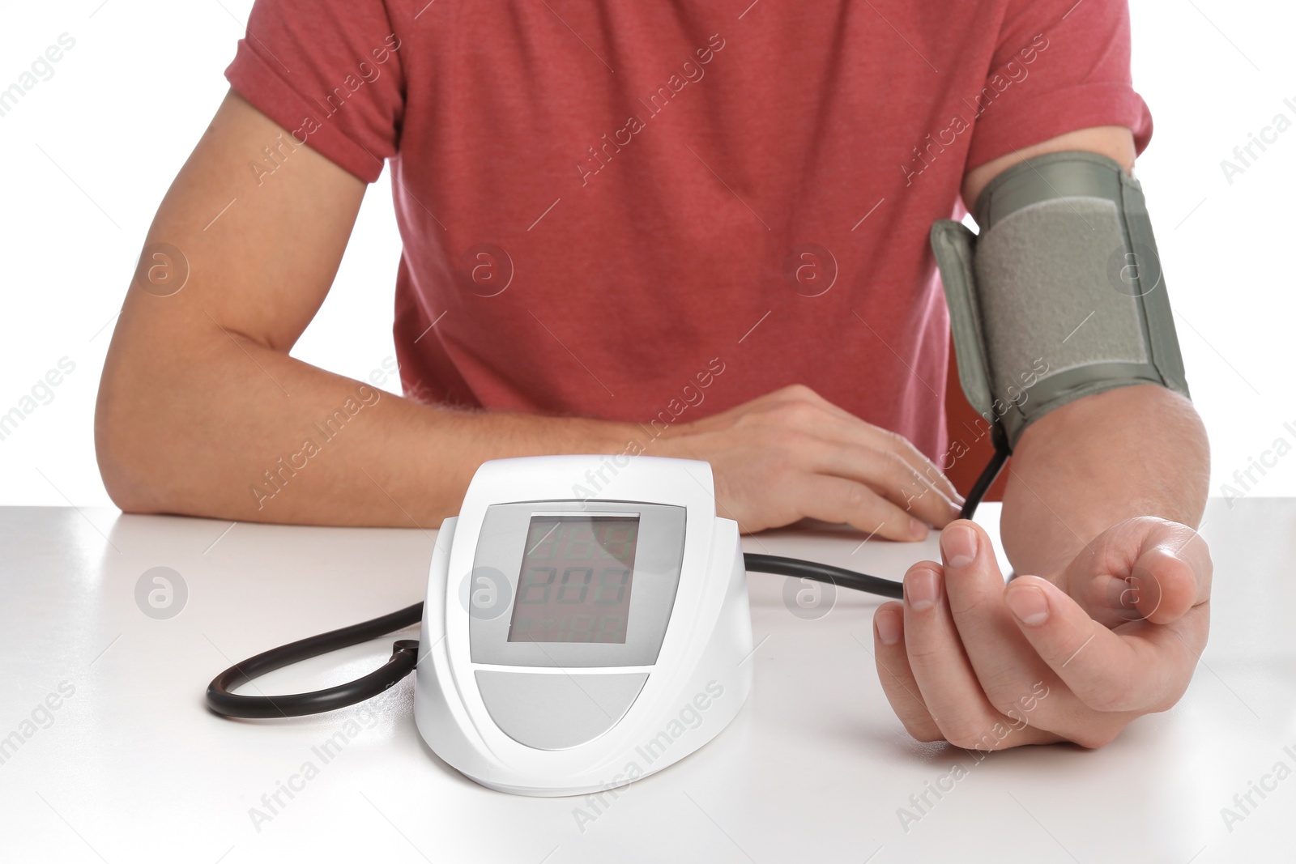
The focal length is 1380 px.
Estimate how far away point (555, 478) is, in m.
0.488
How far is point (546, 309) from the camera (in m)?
0.785
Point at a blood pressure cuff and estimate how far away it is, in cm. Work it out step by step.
Pixel: (1056, 291)
Edge pixels: (1010, 449), (1069, 151)
Span in pixels = √((1069 - 1010)² + (449 - 151)²) = 304 px
Physical span ≈ 14.5 cm
Distance from the camera = focal length · physical span / span in pixels = 1380 · 14.5 / 304 = 65.8 cm
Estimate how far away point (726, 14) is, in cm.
75.6
